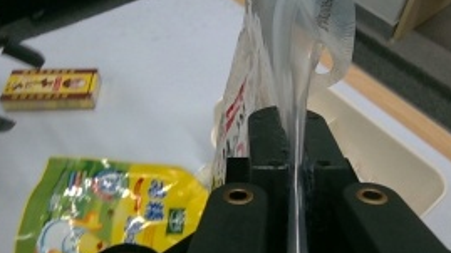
**To move the small yellow box seen at <41, 89> toward the middle of the image, do I slide it left or right?**
Right.

**Would pulling the packet seen at <104, 201> to the left bring it closer to the centre of the photo?**
No.

